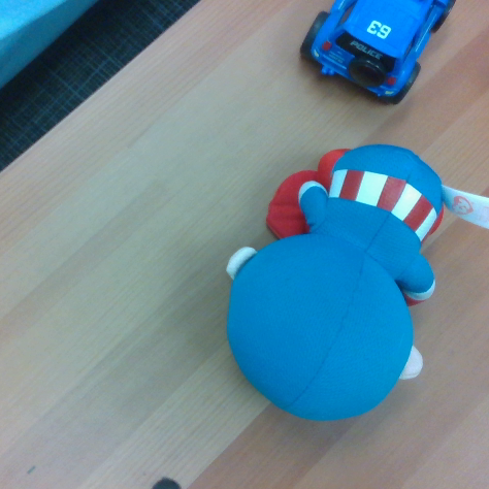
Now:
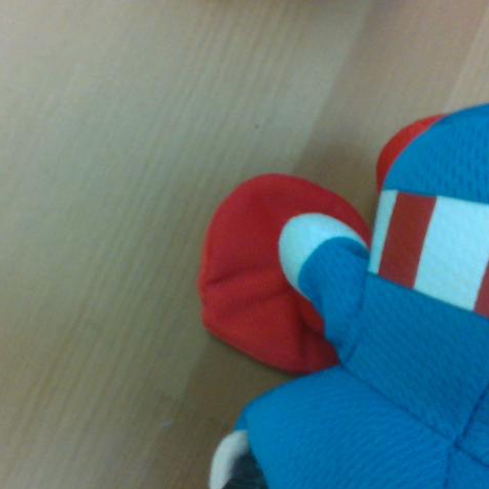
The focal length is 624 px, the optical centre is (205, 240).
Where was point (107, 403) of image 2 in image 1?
[216, 239]
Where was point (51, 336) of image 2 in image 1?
[204, 205]
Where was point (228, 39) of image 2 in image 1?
[318, 115]
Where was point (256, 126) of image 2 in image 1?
[317, 152]
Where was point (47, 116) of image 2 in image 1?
[235, 120]
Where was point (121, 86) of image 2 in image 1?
[268, 118]
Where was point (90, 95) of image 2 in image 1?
[254, 118]
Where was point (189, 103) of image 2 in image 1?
[292, 134]
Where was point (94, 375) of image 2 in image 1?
[215, 226]
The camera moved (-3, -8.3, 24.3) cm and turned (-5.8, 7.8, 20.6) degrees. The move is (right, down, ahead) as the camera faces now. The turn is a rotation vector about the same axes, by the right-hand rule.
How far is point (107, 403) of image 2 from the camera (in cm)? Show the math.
Match in image 1: (216, 239)
Lens distortion: small
With the camera's turn undone = (216, 239) rotated by (5.8, -7.8, -20.6) degrees = (120, 188)
Shift in y = 188 − 403 = -215 px
Pixels from centre = 188 − 240 = -52 px
Depth = (focal length × move down − pixels from centre × move ahead) ÷ shift = (624 × (-8.3) − (-52) × 24.3) ÷ (-215) = (-5179.2 − (-1263.6)) ÷ (-215) = -3915.6 ÷ (-215) = 18.2 cm
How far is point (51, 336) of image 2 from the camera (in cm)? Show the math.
Match in image 1: (204, 205)
Lens distortion: small
With the camera's turn undone = (204, 205) rotated by (5.8, -7.8, -20.6) degrees = (96, 160)
Shift in y = 160 − 336 = -176 px
Pixels from centre = 160 − 240 = -80 px
Depth = (focal length × move down − pixels from centre × move ahead) ÷ shift = (624 × (-8.3) − (-80) × 24.3) ÷ (-176) = (-5179.2 − (-1944)) ÷ (-176) = -3235.2 ÷ (-176) = 18.4 cm
